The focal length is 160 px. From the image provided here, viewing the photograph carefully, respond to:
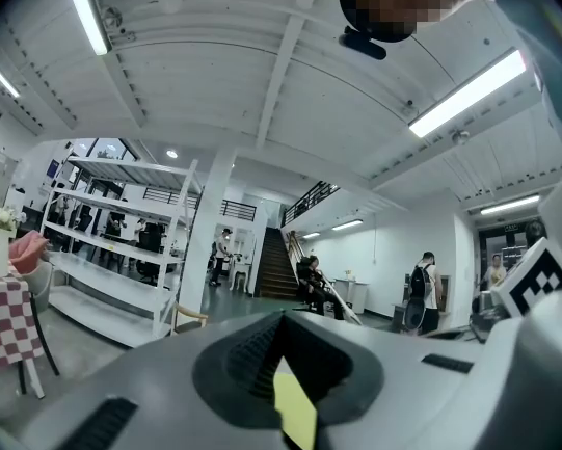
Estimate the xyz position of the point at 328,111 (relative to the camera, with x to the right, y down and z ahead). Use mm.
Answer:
(522, -1258, 1497)

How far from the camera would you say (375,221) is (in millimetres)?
3641

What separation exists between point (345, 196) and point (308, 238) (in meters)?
1.90

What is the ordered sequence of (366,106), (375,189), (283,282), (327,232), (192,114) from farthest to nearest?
(327,232)
(283,282)
(375,189)
(192,114)
(366,106)

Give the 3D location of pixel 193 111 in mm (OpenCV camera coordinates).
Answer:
(-1125, -1497, 1655)

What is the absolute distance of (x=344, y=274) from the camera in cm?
422.1

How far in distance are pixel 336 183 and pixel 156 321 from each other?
2873 mm

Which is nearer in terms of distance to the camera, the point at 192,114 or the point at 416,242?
the point at 192,114

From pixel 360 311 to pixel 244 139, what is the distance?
408.3cm

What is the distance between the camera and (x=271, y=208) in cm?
501.8

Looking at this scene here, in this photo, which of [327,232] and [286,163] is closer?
[286,163]

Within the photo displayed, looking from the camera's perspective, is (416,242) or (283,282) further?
(283,282)

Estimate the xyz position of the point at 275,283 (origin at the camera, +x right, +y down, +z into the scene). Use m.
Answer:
(-0.131, 1.472, 3.774)

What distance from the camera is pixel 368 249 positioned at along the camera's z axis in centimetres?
366.6

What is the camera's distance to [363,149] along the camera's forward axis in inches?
74.94

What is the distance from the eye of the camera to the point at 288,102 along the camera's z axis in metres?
1.48

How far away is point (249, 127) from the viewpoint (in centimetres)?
190.7

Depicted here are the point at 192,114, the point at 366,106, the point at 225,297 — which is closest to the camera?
the point at 366,106

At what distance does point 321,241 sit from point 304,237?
0.92 metres

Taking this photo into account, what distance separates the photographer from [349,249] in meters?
4.28

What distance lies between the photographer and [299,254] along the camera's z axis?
4156mm

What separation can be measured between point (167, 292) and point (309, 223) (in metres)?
3.76

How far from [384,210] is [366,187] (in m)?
1.47
